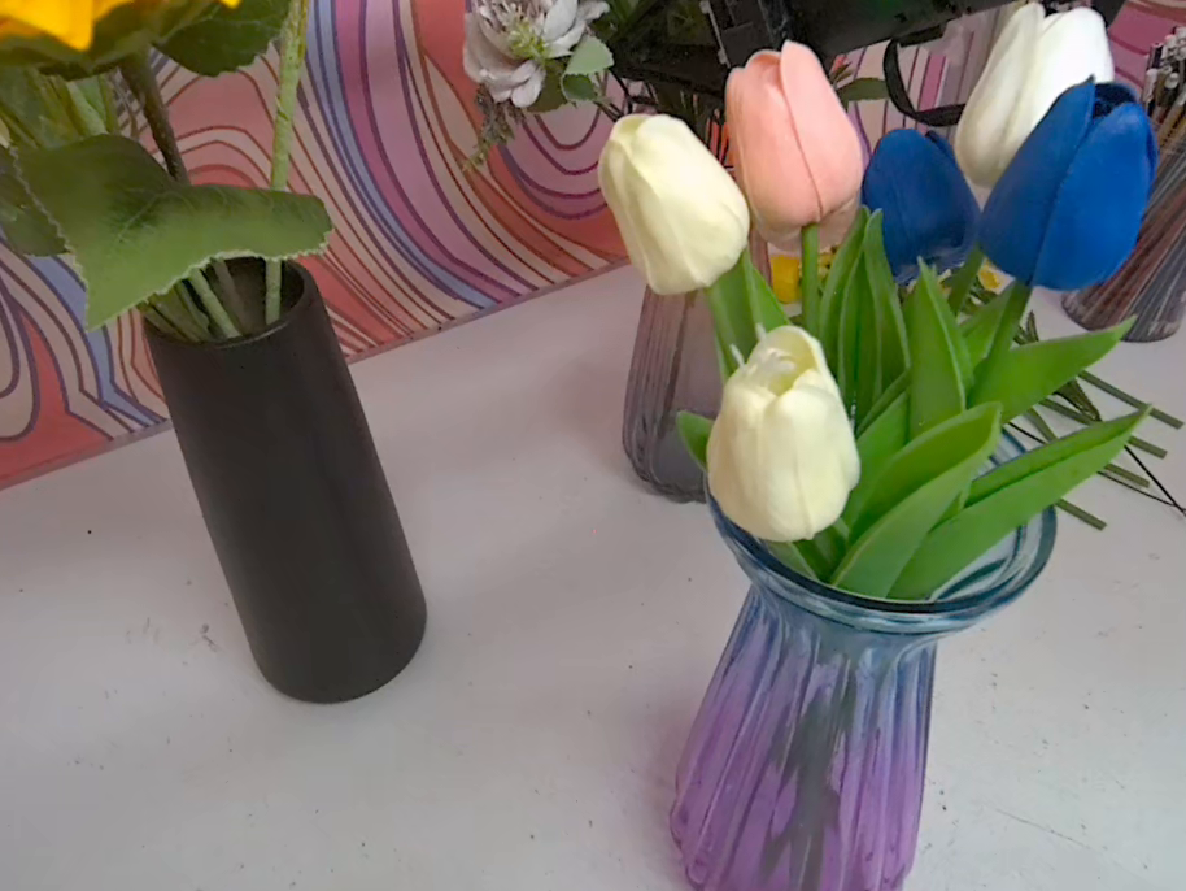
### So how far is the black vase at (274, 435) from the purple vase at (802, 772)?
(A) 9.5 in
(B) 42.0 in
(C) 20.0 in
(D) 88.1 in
(A) 9.5 in

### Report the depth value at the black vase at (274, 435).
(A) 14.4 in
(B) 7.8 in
(A) 14.4 in

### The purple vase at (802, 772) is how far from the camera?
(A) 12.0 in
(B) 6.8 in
(A) 12.0 in

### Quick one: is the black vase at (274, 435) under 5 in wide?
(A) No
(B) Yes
(B) Yes

